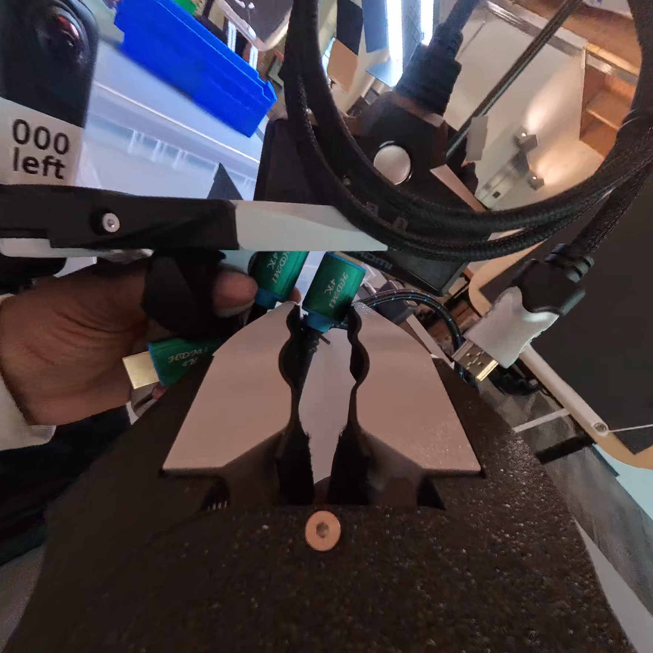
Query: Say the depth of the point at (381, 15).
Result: 75.0 centimetres
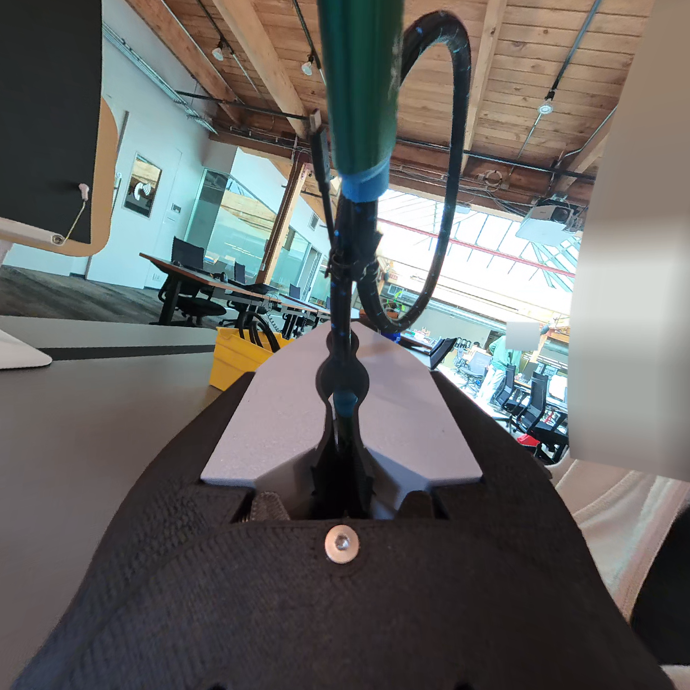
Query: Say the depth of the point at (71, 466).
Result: 24.5 centimetres
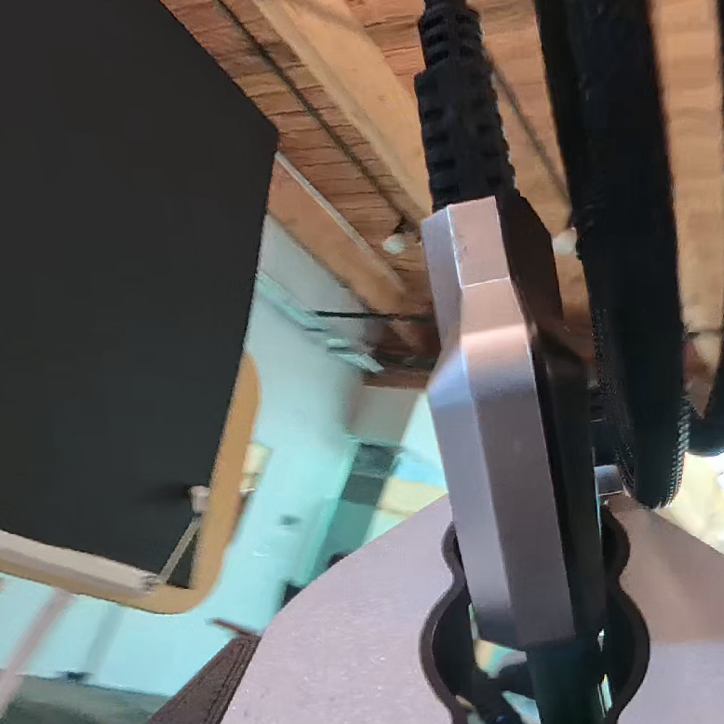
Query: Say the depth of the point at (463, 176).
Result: 10.8 centimetres
